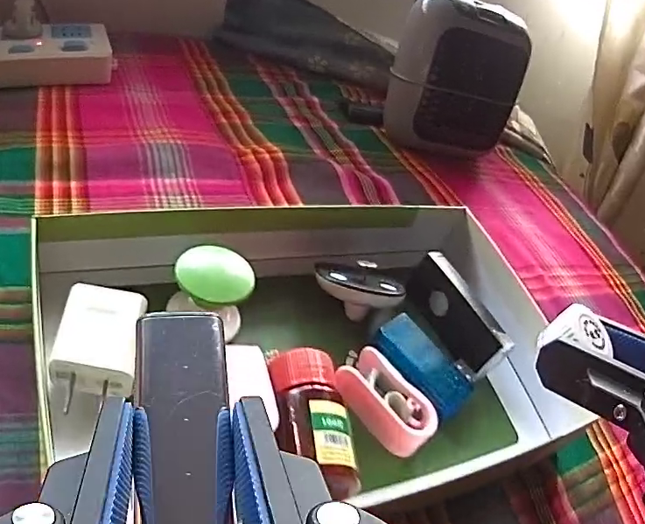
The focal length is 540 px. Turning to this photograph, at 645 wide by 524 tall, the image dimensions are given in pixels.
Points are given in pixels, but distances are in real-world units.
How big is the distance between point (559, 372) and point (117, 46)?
44.0 centimetres

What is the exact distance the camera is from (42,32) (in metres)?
0.37

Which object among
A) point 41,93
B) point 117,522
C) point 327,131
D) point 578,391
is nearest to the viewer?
point 117,522

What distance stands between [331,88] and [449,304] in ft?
0.94

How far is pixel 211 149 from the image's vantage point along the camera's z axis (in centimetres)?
34.2

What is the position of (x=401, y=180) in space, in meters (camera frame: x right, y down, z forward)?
(0.060, -0.060, 0.399)

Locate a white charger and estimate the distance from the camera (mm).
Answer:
(96,332), 190 mm

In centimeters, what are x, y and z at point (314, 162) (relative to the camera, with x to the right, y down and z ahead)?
(-0.4, -6.8, 37.0)

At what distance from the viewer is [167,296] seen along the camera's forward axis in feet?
0.80

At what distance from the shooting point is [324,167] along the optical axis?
370mm

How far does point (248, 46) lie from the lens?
1.632 feet

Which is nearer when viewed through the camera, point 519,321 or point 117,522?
point 117,522

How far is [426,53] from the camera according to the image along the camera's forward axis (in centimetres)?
38.6

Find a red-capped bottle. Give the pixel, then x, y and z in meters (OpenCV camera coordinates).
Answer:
(324, 424), at (0.002, 0.056, 0.183)

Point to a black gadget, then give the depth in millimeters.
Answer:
[451,306], 274 millimeters

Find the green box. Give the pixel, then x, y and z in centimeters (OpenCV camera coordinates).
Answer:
(249, 225), at (-3.5, -1.8, 25.8)

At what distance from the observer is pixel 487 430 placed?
250 millimetres

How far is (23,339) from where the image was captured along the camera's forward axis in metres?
0.20

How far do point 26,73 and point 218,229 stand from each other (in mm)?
226

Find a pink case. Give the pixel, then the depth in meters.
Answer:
(389, 411), 0.216 meters

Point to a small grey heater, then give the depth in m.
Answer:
(455, 74), 0.398 m

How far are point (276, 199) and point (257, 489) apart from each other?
0.26 metres
